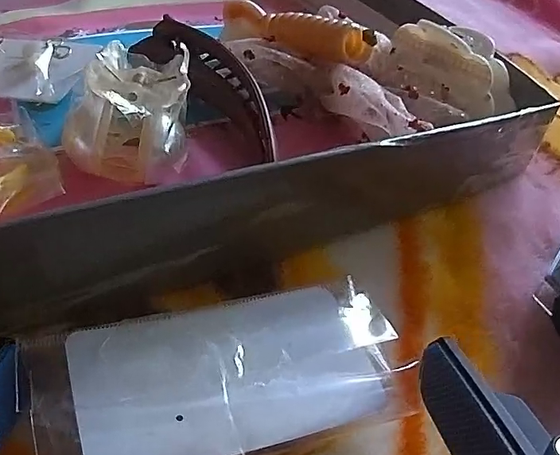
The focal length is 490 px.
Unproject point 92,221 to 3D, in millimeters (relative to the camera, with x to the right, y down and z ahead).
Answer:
(-37, -1, 92)

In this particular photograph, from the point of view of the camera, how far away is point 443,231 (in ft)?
0.574

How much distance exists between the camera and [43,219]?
0.085 meters

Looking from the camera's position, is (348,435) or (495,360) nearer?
(348,435)

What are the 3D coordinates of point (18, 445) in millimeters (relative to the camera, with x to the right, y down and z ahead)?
(-58, 51, 93)

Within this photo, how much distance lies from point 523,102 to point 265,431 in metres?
0.180

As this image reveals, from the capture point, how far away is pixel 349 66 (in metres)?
0.183

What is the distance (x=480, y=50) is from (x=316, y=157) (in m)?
0.137

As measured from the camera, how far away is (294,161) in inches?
4.38

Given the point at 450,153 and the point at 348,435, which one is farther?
the point at 450,153

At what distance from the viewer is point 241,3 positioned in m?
0.213

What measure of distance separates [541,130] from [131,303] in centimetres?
17.3

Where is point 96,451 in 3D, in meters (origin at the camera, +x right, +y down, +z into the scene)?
(-0.034, 0.044, 0.083)

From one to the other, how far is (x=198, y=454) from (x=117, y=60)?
0.385ft

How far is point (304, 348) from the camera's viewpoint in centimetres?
11.4

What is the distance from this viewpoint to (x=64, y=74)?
0.161m

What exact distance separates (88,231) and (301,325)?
55 millimetres

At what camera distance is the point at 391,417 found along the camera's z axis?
12.4 cm

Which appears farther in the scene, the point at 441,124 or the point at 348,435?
the point at 441,124

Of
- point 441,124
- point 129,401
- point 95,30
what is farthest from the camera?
point 95,30

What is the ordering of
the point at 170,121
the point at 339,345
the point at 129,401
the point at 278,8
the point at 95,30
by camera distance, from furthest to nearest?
the point at 278,8 > the point at 95,30 > the point at 170,121 > the point at 339,345 > the point at 129,401

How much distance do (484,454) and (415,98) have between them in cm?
13.6

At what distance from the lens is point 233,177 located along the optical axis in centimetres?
10.4
